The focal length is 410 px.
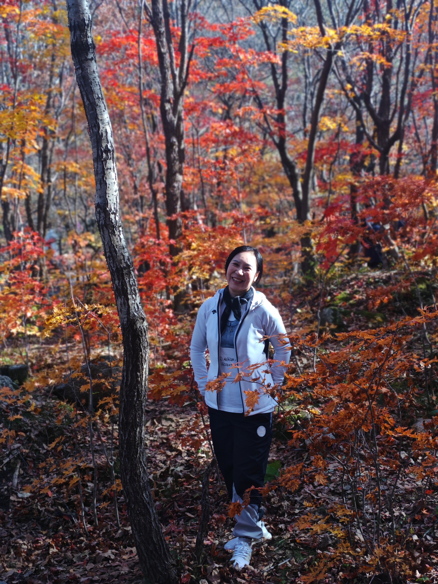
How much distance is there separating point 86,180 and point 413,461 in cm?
1622

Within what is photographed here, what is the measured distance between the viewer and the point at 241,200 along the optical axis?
60.0 ft

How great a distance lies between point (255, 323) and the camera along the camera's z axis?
267cm

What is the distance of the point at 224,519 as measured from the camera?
10.00 ft

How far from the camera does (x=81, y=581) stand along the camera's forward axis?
2.80m

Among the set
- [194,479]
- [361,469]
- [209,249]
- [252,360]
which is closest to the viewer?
[252,360]

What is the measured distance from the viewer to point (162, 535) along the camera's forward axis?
2576mm

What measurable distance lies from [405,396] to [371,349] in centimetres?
52

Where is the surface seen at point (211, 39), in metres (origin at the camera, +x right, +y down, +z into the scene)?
(-0.20, -6.70, 10.85)

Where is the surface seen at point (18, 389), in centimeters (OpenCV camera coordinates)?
(-238, 115, 486)

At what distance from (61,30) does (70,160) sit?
8.36m

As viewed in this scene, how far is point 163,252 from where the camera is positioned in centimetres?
870

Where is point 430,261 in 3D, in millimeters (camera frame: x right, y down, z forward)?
(3610, -520, 6992)

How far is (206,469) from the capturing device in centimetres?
265

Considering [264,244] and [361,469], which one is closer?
[361,469]

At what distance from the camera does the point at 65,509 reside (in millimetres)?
3729

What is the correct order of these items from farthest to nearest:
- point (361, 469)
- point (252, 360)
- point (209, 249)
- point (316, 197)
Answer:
point (316, 197)
point (209, 249)
point (361, 469)
point (252, 360)

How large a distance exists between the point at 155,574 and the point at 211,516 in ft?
2.57

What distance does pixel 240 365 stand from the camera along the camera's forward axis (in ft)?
7.80

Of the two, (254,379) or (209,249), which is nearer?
(254,379)

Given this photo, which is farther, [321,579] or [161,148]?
[161,148]

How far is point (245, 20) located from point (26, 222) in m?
18.7

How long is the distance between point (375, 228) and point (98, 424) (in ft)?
22.2
